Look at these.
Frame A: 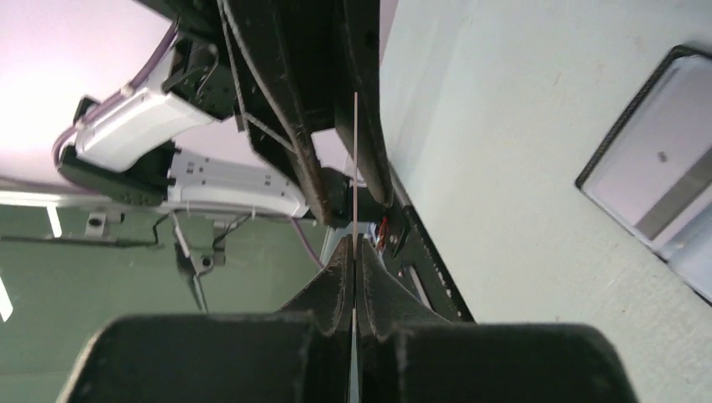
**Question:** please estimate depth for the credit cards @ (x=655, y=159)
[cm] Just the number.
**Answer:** 20.9

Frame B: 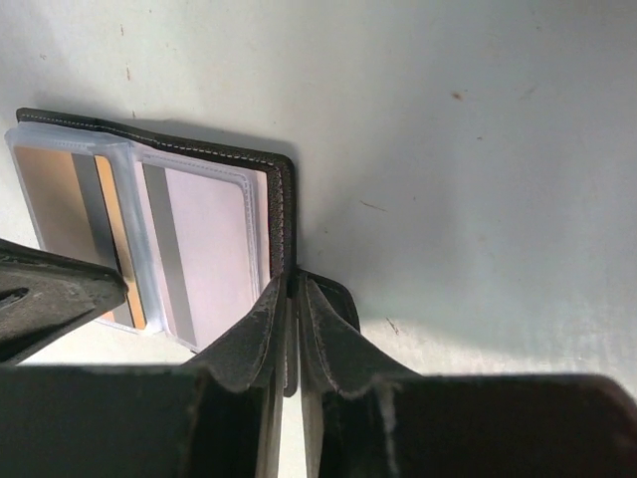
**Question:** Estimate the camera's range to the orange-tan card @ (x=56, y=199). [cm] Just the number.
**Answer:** 18.1

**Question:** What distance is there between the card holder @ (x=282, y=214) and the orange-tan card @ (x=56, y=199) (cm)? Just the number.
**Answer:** 11.2

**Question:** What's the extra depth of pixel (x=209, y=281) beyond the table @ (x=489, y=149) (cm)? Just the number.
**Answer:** 6.4

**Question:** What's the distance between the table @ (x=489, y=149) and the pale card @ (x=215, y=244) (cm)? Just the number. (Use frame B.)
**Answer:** 9.8

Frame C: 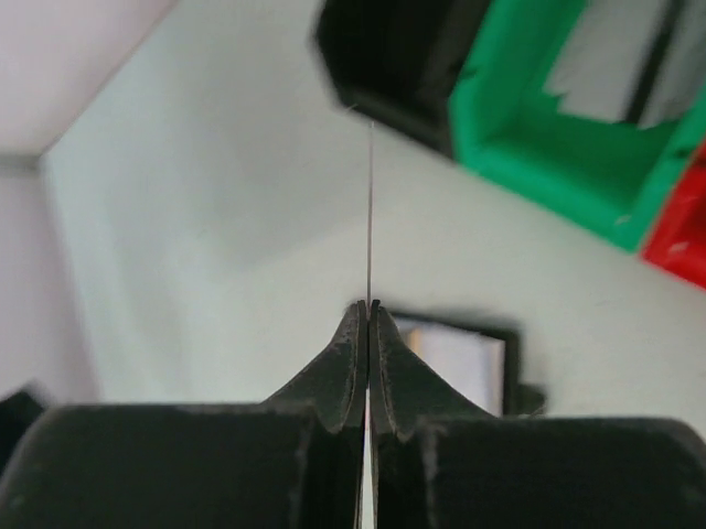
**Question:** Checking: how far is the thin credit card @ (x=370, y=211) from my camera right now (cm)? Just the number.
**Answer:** 40.3

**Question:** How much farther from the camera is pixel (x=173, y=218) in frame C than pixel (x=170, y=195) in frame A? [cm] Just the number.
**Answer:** 11.1

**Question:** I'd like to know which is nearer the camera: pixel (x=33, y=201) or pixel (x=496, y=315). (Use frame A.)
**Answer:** pixel (x=496, y=315)

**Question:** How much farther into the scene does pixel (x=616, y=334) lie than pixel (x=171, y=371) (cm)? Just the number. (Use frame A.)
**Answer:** 20.6

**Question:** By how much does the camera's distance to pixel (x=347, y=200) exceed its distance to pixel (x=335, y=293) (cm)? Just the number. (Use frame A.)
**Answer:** 49.8

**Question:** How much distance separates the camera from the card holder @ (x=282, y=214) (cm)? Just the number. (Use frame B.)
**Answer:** 13.9

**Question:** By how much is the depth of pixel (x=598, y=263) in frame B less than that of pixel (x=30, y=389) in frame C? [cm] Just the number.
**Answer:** 19.4

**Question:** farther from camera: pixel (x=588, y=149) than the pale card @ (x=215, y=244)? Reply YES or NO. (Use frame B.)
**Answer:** NO.

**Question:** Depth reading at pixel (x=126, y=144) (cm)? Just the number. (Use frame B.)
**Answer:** 16.0

